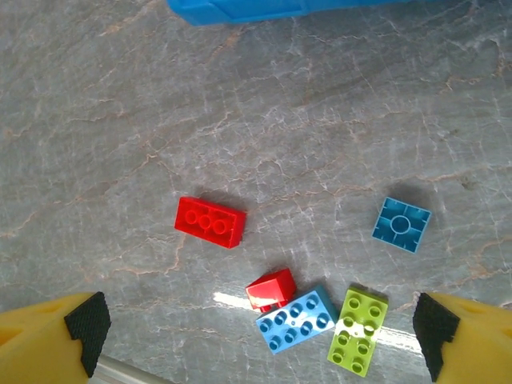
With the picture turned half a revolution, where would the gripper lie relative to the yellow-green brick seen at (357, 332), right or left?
right
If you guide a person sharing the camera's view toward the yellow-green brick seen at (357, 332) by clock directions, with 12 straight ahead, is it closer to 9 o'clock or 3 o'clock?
3 o'clock
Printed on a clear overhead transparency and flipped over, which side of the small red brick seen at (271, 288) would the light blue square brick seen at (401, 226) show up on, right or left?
left
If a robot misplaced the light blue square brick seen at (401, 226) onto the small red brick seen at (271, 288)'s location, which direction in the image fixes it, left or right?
right
